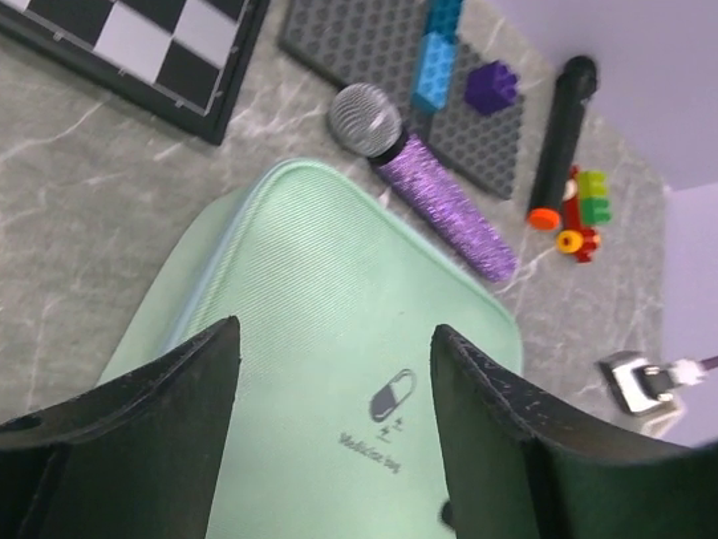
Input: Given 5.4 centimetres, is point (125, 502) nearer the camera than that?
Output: No.
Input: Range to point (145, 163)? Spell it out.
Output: Thirty-two centimetres.
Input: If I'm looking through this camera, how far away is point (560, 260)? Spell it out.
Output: Sixty-four centimetres.
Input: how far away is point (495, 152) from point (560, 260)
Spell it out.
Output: Eighteen centimetres.
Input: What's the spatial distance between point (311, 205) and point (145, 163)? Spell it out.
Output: Twelve centimetres.
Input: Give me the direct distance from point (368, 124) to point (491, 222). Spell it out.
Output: Twenty-two centimetres.
